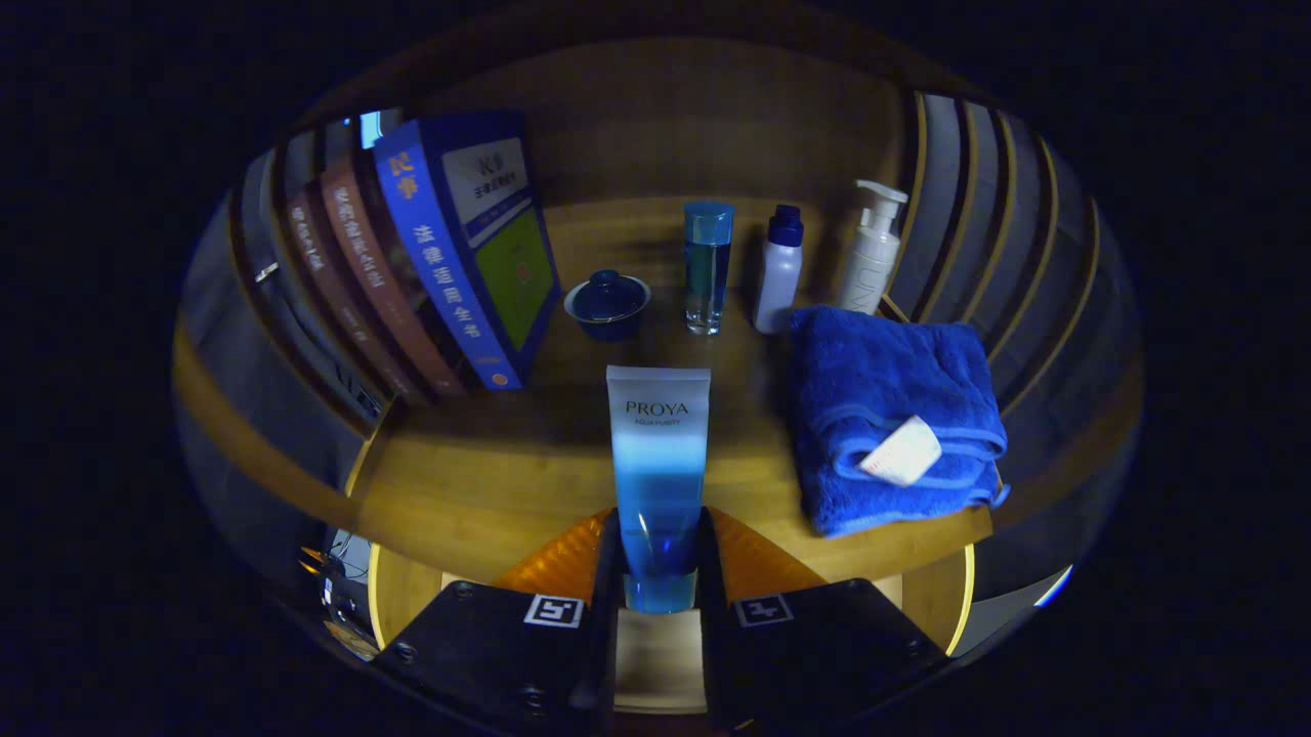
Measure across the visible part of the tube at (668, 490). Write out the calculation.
Real size ≈ 3.2 cm
Opposite edges: (616, 490), (703, 490)
Apparent size = 703 - 616 = 87 px
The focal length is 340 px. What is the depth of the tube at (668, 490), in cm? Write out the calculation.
Distance = focal length × real size / apparent size = 340 × 3.2 / 87 = 12.5 cm
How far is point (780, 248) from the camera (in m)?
0.212
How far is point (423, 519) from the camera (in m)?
0.153
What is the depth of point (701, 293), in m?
0.233
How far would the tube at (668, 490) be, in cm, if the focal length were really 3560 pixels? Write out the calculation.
Distance = focal length × real size / apparent size = 3560 × 3.2 / 87 = 130.9 cm
